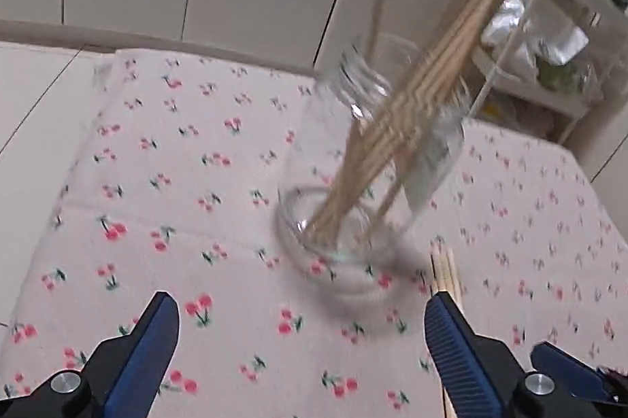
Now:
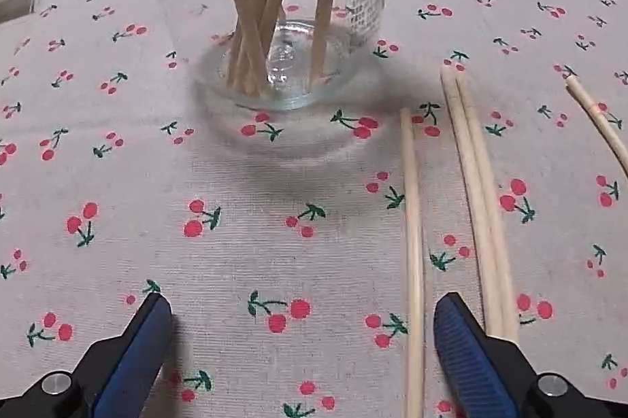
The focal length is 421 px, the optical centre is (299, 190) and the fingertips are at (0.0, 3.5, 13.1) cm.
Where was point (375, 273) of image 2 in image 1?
[392, 371]
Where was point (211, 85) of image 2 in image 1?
[285, 229]
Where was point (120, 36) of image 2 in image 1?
[208, 160]
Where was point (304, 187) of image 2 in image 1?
[352, 313]
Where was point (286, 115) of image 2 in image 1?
[338, 264]
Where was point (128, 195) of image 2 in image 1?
[236, 297]
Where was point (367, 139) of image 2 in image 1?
[386, 288]
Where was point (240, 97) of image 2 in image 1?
[310, 244]
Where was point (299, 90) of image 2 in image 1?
[346, 248]
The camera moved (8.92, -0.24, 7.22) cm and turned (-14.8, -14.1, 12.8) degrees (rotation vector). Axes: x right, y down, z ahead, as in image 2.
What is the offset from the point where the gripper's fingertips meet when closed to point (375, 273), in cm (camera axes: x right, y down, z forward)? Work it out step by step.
In image 1: (392, 371)
Lens distortion: too large to triangulate
Depth ~ 12.7 cm
Right of the camera = (x - centre x) * depth / focal length = (375 - 299) * 12.7 / 421 = 2.3 cm
Down from the camera = (y - centre y) * depth / focal length = (273 - 190) * 12.7 / 421 = 2.5 cm
From the fingertips = (right, down, depth) - fingertips = (2.3, 2.5, 12.7) - (0.0, 3.5, 13.1) = (2.3, -1.0, -0.4) cm
Would closing now pinch that exact spot? maybe
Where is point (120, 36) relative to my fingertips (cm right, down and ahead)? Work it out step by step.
In image 1: (208, 160)
Lens distortion: too large to triangulate
Depth ~ 19.5 cm
Right of the camera ~ -9.4 cm
Down from the camera ~ -8.1 cm
From the fingertips = (right, down, depth) - fingertips = (-9.4, -8.1, 19.5) - (0.0, 3.5, 13.1) = (-9.4, -11.6, 6.4) cm
Would closing now pinch that exact spot? no
